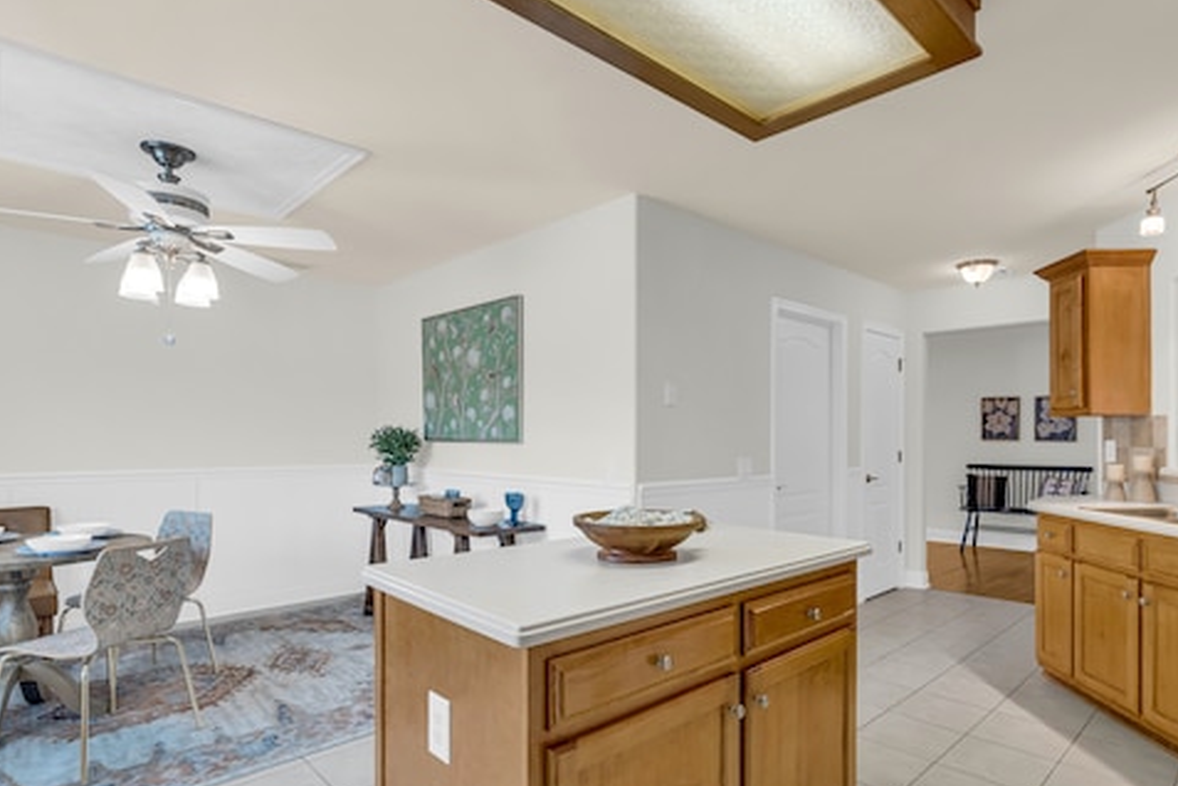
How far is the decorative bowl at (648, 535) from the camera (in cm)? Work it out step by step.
Edges: (573, 524), (708, 524)
Real span ≈ 34.5 cm
Span in the image = 708 − 573 = 135 px
Focal length ≈ 650 px
Depth = focal length × real span ÷ span in the image = 650 × 34.5 ÷ 135 = 166.1 cm
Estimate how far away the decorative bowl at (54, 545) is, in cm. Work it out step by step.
Edges: (24, 545), (92, 543)
Real span ≈ 29.3 cm
Span in the image = √((92 − 24)² + (545 − 543)²) = 68 px
Depth = focal length × real span ÷ span in the image = 650 × 29.3 ÷ 68 = 280.1 cm
